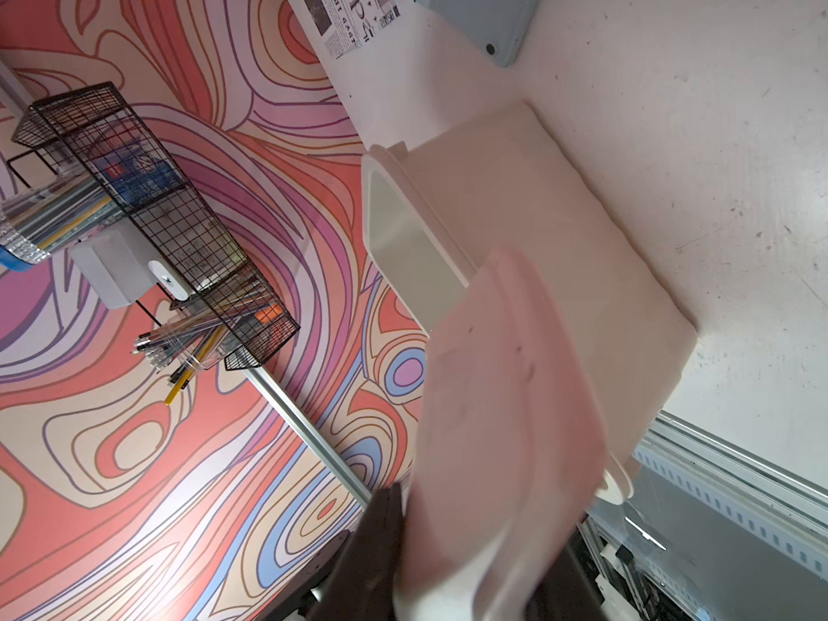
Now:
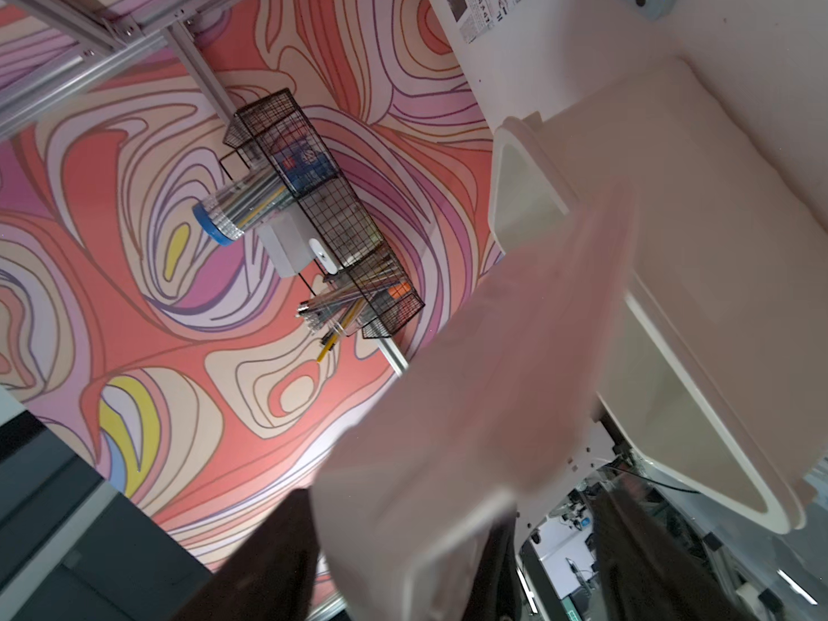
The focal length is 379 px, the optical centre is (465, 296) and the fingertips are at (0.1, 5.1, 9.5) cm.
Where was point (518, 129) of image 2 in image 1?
[383, 158]
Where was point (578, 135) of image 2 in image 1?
[441, 167]
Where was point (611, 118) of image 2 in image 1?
[470, 153]
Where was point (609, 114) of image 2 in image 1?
[468, 150]
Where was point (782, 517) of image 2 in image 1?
[618, 491]
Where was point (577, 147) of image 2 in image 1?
[441, 178]
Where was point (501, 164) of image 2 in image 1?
[371, 188]
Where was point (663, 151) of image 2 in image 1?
[515, 185]
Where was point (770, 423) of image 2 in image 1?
[606, 413]
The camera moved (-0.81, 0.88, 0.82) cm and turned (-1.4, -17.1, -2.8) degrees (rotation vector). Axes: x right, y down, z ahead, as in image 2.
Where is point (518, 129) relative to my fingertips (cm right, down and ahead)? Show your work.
In image 1: (383, 158)
Lens distortion: small, but non-square pixels can throw off triangulation
Estimated depth ≈ 25.0 cm
Right of the camera ≈ 3.5 cm
Down from the camera ≈ -10.3 cm
From the fingertips = (right, down, depth) − fingertips = (3.5, -10.3, 25.0) − (0.1, 5.1, 9.5) = (3.4, -15.4, 15.5) cm
Would closing now pinch that exact spot? no
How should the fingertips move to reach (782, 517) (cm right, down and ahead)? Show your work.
In image 1: (618, 491)
Lens distortion: small
Corrected for the turn = (618, 491) rotated by (1.4, 17.1, 2.8) degrees = (757, 526)
Disparity in x = 757 − 782 = -25 px
Pixels from centre = 757 − 465 = 292 px
Depth = (focal length × move right − pixels from centre × move ahead) ÷ disparity = (379 × (-0.81) − 292 × 0.82) ÷ (-25) = (-306.99 − 239.44) ÷ (-25) = -546.43 ÷ (-25) = 21.9 cm
Right of the camera ≈ 18.5 cm
Down from the camera ≈ 12.0 cm
From the fingertips = (right, down, depth) − fingertips = (18.5, 12.0, 21.9) − (0.1, 5.1, 9.5) = (18.4, 6.9, 12.4) cm
Would closing now pinch that exact spot? no
